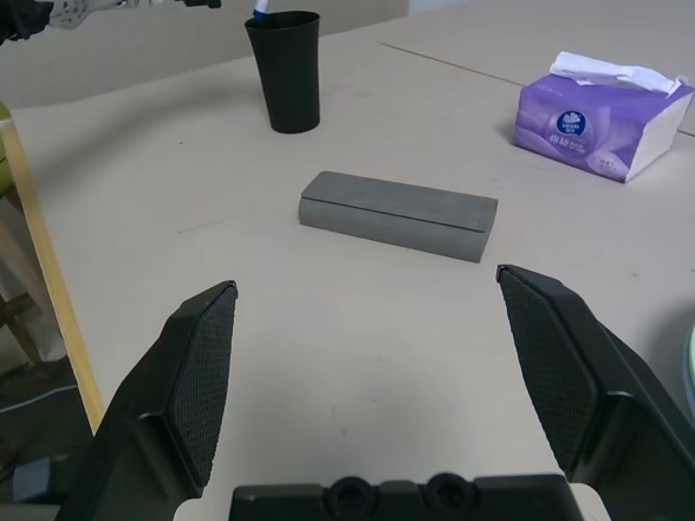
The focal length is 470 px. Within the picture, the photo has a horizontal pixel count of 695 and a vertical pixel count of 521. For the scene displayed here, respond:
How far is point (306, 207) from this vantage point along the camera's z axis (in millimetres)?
395

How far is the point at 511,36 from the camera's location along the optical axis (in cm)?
82.3

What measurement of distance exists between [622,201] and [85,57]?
1.10 metres

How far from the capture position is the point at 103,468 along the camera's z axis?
6.9 centimetres

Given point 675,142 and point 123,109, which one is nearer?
point 675,142

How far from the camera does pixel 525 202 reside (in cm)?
41.7

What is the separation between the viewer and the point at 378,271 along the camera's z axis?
35.6cm

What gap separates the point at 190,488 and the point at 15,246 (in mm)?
951

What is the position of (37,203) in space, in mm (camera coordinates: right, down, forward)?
(-317, -58, 460)

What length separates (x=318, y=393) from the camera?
0.27m

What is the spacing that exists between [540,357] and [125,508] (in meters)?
0.09

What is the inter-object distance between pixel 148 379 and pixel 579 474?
8.4cm

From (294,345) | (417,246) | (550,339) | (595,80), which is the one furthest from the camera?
(595,80)

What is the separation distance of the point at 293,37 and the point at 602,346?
479 mm

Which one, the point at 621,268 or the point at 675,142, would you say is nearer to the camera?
the point at 621,268

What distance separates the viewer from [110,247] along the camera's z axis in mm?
397

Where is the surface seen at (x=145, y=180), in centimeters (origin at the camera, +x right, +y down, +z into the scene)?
(-21.5, -8.6, 48.8)

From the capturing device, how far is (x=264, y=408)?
0.27 metres

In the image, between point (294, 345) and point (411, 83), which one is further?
point (411, 83)

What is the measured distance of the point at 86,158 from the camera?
0.54 meters

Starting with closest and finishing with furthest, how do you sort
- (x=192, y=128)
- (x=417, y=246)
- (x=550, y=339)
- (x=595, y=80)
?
(x=550, y=339)
(x=417, y=246)
(x=595, y=80)
(x=192, y=128)

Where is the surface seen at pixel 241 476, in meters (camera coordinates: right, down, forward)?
(-0.055, 0.112, 0.235)

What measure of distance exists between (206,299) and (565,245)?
1.082 feet
